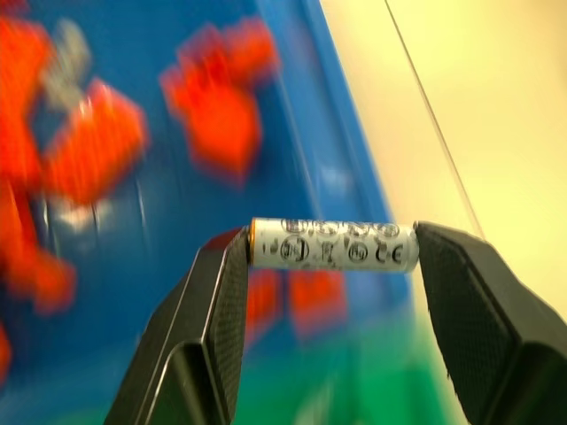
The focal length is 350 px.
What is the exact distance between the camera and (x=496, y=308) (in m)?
0.06

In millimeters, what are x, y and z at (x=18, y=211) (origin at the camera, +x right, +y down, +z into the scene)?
(-132, -1, 175)

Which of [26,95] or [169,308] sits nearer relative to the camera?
[169,308]

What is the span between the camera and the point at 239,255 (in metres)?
0.09

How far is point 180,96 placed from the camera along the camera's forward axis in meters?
0.20

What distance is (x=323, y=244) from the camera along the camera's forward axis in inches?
3.80

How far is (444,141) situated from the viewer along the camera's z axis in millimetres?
227

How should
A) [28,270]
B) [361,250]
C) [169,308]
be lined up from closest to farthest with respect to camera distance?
[169,308] → [361,250] → [28,270]

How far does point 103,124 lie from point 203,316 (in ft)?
0.54

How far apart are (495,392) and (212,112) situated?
169mm

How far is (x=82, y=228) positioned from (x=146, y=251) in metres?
0.04

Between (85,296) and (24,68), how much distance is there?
5.40 inches

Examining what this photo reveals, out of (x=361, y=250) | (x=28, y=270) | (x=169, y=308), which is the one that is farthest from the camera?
(x=28, y=270)

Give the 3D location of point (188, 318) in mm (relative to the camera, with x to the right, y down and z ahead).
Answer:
(-16, 19, 63)

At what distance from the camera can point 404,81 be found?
236 millimetres

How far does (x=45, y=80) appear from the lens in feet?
0.65

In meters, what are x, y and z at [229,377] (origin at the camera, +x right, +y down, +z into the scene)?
(-0.010, 0.033, 0.069)

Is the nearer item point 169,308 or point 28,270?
point 169,308

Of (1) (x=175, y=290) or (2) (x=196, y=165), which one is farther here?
(2) (x=196, y=165)

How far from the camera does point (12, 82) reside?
195 mm

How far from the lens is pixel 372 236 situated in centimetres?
9.7

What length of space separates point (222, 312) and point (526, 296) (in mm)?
57

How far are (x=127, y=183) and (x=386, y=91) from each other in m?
0.17
